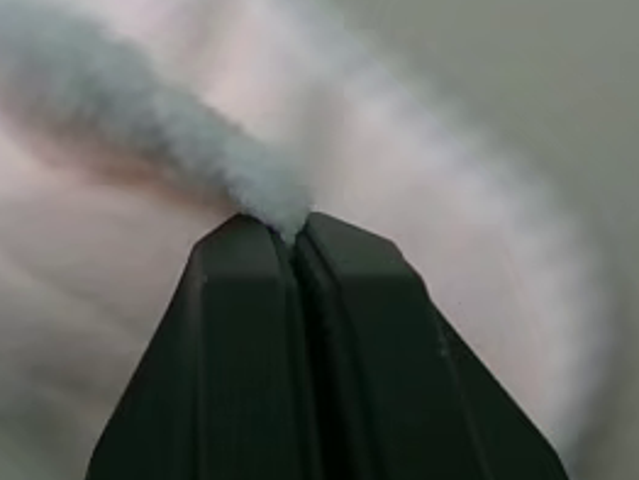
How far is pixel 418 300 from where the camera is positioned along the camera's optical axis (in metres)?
0.078

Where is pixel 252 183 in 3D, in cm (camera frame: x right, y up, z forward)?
(-0.7, 0.6, 9.9)

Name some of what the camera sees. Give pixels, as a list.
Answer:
- white edging (142, 118)

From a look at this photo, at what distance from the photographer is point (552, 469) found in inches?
2.74

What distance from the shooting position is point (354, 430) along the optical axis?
2.68 inches

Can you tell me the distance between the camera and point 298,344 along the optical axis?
74 mm

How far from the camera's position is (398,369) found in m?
0.071

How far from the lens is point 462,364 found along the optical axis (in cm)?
7.5

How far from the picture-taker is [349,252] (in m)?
0.084

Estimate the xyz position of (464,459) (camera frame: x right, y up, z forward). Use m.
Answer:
(0.009, -0.014, 0.067)

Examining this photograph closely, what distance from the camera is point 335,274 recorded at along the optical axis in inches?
3.14
